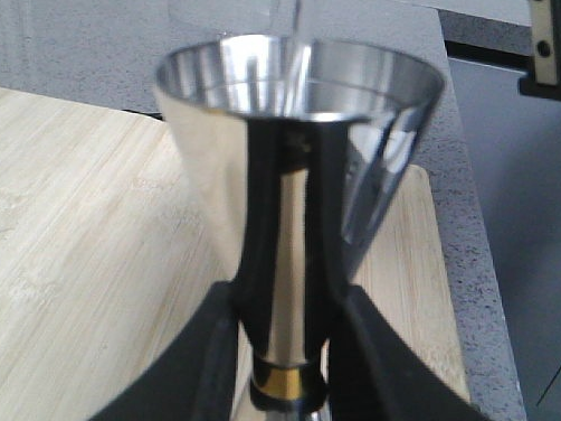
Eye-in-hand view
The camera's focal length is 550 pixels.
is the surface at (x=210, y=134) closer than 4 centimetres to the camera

no

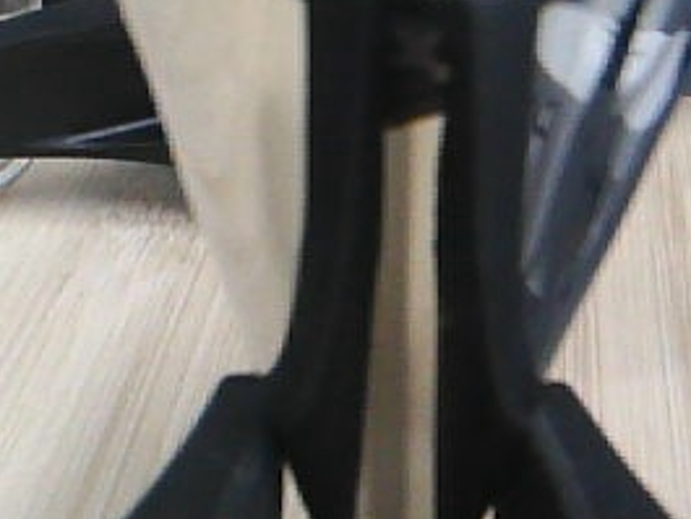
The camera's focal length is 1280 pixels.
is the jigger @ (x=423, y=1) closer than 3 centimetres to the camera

no

